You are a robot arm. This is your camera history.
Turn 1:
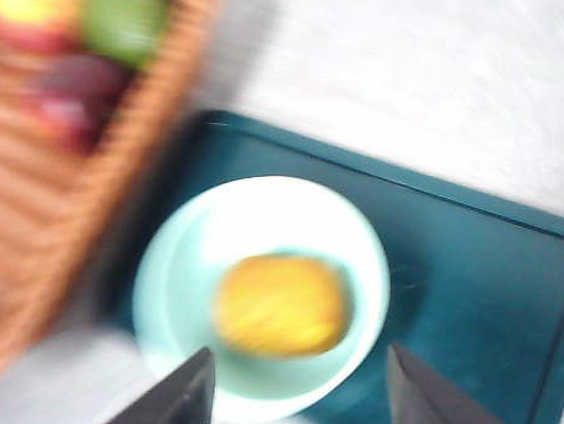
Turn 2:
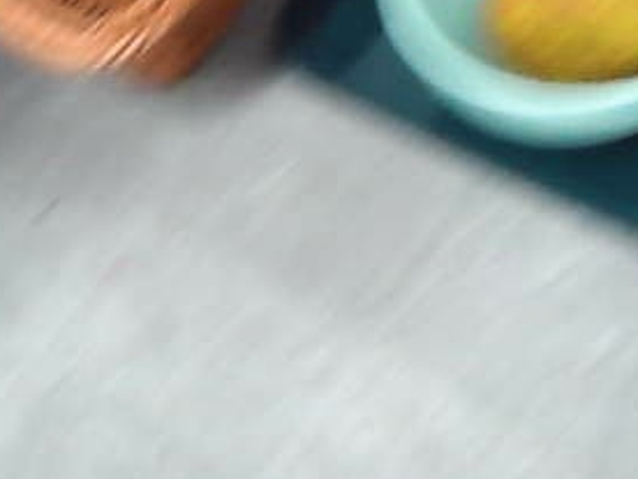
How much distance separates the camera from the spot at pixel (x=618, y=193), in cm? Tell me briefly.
34.9 cm.
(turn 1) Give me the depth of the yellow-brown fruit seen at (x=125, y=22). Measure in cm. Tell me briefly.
It's about 34.5 cm away.
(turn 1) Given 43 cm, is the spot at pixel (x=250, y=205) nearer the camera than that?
yes
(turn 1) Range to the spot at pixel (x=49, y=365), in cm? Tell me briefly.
Roughly 34.8 cm from the viewpoint.
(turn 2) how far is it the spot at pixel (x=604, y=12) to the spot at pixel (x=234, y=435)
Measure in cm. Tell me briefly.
Roughly 17.9 cm in a straight line.
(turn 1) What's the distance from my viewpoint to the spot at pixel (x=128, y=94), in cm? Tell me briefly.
The spot at pixel (x=128, y=94) sits about 34.6 cm away.
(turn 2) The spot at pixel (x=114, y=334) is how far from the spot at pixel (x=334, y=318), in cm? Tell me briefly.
My estimate is 8.2 cm.
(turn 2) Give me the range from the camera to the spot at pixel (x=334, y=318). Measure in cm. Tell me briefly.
The depth is 35.7 cm.
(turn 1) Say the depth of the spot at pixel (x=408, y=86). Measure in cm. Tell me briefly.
Estimated at 36.0 cm.
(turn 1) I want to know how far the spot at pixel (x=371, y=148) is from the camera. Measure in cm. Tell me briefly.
It's roughly 35.1 cm from the lens.
